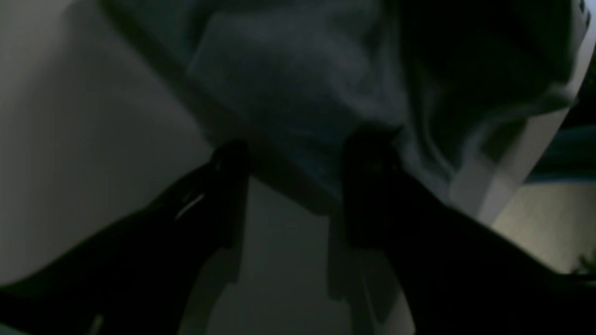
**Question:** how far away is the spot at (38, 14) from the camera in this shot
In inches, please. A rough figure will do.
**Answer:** 4 in

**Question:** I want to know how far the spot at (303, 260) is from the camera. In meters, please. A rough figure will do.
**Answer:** 0.12 m

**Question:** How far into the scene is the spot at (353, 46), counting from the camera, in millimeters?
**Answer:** 126 mm

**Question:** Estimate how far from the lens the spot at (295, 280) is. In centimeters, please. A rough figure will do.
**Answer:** 12 cm

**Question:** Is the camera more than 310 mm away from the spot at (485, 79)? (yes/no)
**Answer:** No

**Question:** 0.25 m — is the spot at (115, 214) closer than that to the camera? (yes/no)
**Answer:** Yes

